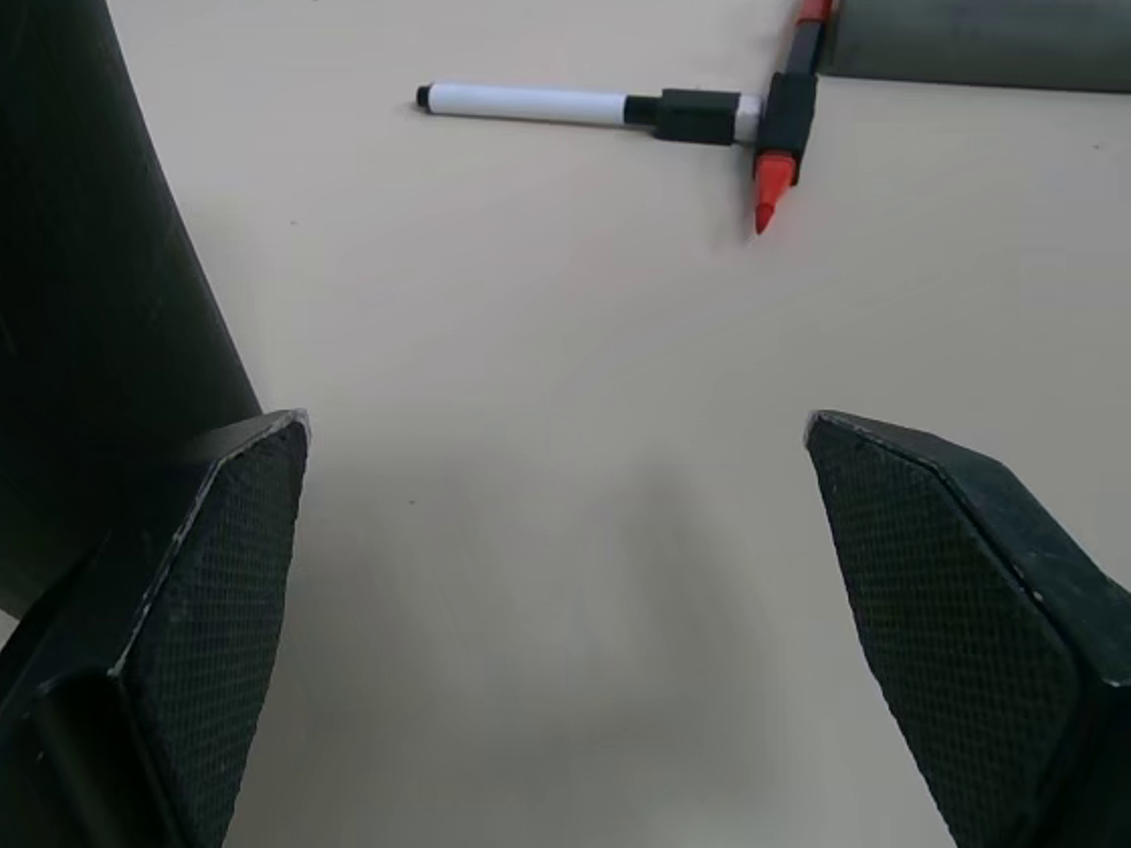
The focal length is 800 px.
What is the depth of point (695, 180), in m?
0.217
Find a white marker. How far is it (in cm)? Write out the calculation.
Location: (679, 116)
Opposite edges: (416, 95), (759, 121)
Apparent size = √((759 − 416)² + (121 − 95)²) = 344 px
Real size ≈ 10.4 cm
Distance = focal length × real size / apparent size = 800 × 10.4 / 344 = 24.2 cm
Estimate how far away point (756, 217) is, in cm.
20.0
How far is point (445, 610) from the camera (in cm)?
13.6
